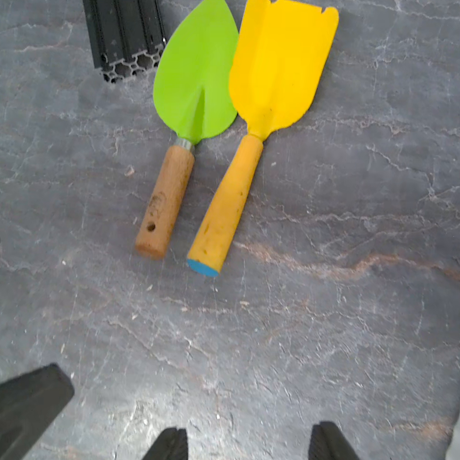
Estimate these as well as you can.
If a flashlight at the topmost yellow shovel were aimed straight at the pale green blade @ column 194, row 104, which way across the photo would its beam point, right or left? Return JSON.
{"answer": "left"}
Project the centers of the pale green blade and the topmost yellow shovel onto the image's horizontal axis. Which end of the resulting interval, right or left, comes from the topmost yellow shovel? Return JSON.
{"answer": "right"}
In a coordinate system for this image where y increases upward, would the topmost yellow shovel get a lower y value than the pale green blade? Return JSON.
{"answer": "no"}
